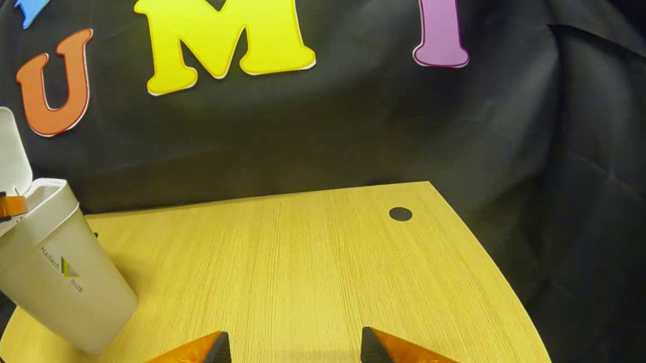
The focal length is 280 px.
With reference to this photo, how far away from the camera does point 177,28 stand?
43.3 cm

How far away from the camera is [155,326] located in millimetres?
334

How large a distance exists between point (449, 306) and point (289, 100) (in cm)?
53.4

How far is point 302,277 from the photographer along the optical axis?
0.452 metres

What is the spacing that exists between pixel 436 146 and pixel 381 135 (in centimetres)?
15.3

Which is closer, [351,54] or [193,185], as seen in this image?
[351,54]

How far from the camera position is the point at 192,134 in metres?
0.562

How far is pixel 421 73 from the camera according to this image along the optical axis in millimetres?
547

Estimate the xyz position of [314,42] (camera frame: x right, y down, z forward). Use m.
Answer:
(-0.010, -0.327, 0.497)

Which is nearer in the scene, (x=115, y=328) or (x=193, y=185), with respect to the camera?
(x=115, y=328)

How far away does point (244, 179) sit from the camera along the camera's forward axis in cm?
65.4

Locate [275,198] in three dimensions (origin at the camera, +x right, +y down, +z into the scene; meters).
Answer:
(-0.122, 0.048, 0.700)

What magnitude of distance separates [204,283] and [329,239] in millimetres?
266

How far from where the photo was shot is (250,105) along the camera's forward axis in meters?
0.549

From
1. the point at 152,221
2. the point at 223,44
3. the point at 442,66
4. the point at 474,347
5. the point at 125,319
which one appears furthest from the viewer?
the point at 152,221

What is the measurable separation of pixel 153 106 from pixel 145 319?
0.505m

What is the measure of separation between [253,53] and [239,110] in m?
0.144

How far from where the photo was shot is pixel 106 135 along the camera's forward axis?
51.4cm

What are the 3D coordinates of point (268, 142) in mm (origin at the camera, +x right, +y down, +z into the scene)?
(-120, -101, 604)

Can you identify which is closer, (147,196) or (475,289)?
(475,289)

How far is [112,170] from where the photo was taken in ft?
1.840

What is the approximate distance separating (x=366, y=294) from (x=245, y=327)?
0.207 metres

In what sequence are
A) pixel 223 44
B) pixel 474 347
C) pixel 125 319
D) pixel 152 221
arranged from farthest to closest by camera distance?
pixel 152 221, pixel 223 44, pixel 125 319, pixel 474 347
